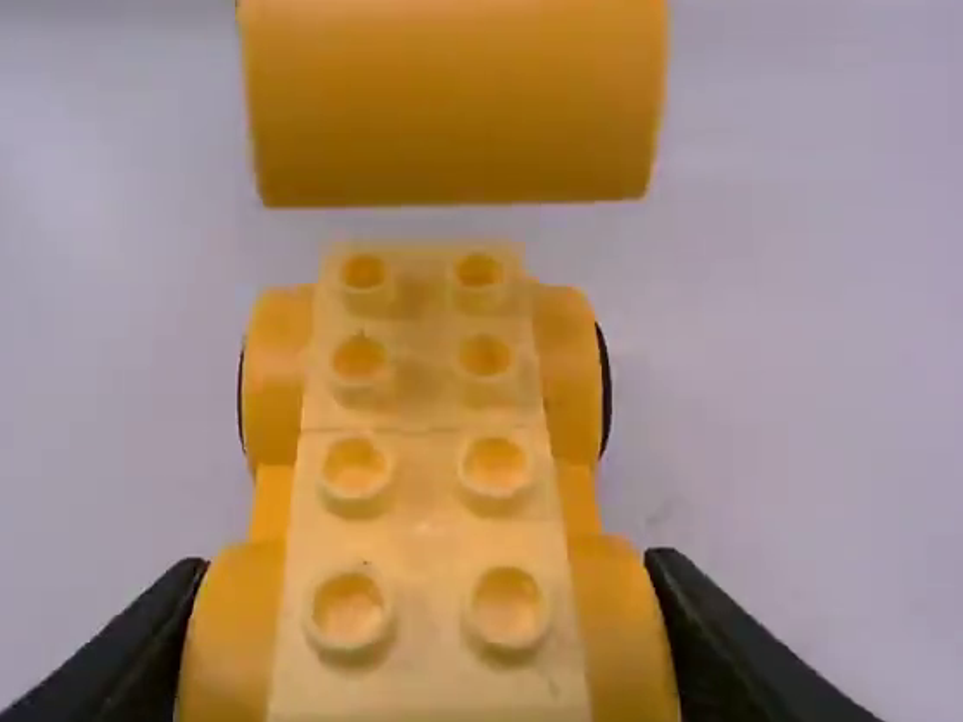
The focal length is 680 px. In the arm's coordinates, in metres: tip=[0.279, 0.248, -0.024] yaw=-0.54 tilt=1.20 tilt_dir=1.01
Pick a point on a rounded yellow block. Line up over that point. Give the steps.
Rounded yellow block: at (446, 63)
Where the gripper would land: (435, 594)
Gap right in the picture ≈ -0.001 m
Gap up in the picture ≈ 0.016 m
Picture right, in the arm's axes = (cos(yaw), sin(yaw)) = (cos(-0.54), sin(-0.54)) = (0.858, -0.514)
Picture up, in the arm's axes = (-sin(yaw), cos(yaw)) = (0.514, 0.858)
Move = gap right × picture right + gap up × picture up = -0.001 × (0.858, -0.514) + 0.016 × (0.514, 0.858) = (0.007, 0.014) m
New position = tip + move = (0.279, 0.248) + (0.007, 0.014) = (0.286, 0.262) m
Distance to move = √(0.007² + 0.014²) = 0.016 m
Lined up before the move (within 0.02 m)? 0.016 < 0.02, so yes
